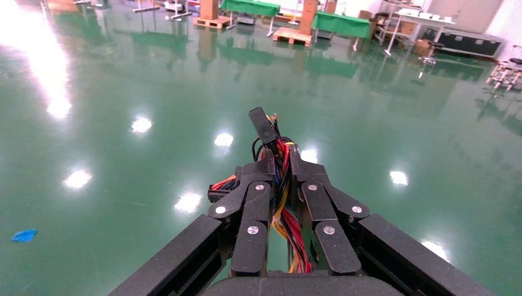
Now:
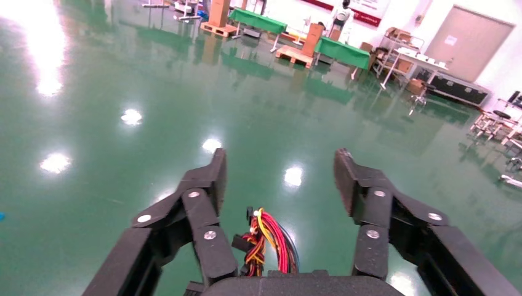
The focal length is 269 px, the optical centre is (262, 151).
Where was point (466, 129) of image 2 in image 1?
[482, 83]
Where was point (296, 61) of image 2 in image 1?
[295, 42]
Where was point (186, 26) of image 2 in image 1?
[179, 25]
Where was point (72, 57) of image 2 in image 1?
[74, 72]
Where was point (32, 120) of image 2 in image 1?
[48, 138]
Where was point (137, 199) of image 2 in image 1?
[159, 199]
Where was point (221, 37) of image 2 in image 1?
[216, 30]
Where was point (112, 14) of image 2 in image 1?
[105, 25]
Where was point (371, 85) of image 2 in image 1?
[375, 54]
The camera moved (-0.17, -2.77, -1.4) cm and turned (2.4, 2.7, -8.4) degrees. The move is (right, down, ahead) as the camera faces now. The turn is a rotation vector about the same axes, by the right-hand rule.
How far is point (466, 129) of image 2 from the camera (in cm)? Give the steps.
In image 1: (482, 83)
Lens distortion: small
Without the rotation = (482, 83) rotated by (-2.4, -2.7, 8.4) degrees = (467, 127)
Disparity in y = 127 - 129 = -2 px, too small to triangulate
Depth: about 648.4 cm
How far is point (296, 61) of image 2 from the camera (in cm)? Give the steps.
In image 1: (295, 42)
Lens distortion: small
Without the rotation = (295, 42) rotated by (-2.4, -2.7, 8.4) degrees = (296, 60)
Disparity in y = 60 - 61 = -1 px, too small to triangulate
Depth: about 626.8 cm
